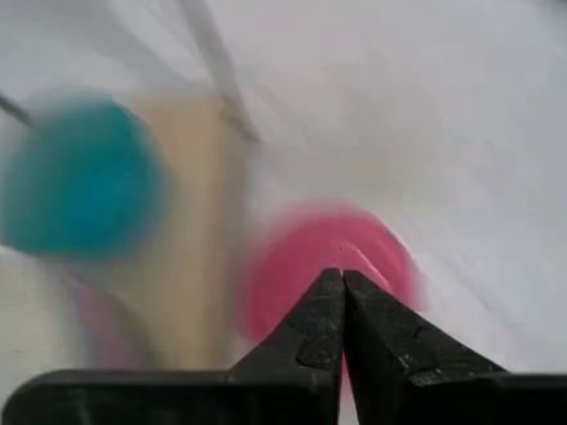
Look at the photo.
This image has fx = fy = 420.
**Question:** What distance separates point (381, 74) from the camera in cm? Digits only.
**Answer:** 40.1

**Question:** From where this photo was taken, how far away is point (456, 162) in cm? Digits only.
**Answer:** 34.9

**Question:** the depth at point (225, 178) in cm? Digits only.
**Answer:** 33.9

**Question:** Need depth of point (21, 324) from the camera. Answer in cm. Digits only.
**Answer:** 18.1

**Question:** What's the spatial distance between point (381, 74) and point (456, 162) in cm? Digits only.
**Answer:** 11.7

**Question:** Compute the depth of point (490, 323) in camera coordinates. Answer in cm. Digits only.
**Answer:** 29.5

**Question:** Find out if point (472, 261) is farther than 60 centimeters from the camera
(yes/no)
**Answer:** No.

